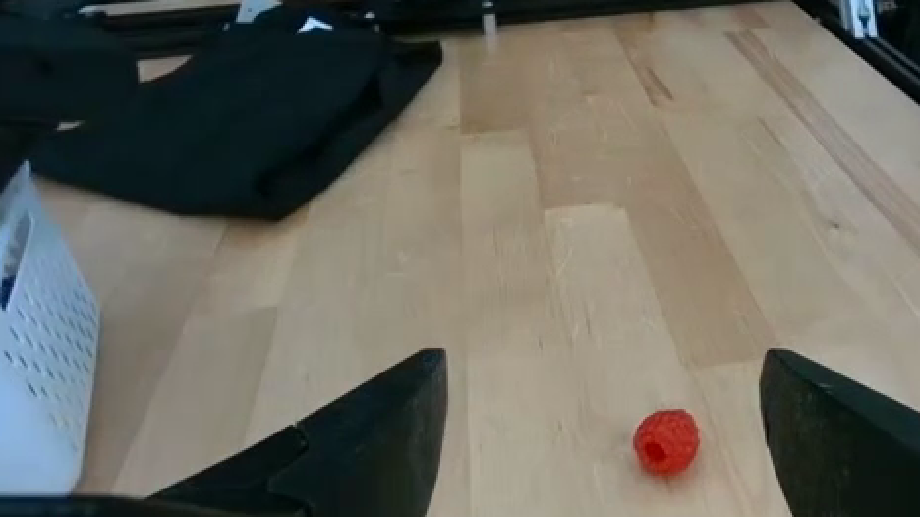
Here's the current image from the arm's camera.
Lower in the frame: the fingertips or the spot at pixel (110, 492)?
The spot at pixel (110, 492)
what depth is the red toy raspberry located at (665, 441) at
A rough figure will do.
Approx. 0.23 m
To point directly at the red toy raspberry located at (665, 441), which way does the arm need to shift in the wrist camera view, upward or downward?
Down
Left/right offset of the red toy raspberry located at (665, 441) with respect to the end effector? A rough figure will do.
0.03 m right
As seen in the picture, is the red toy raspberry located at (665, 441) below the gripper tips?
Yes
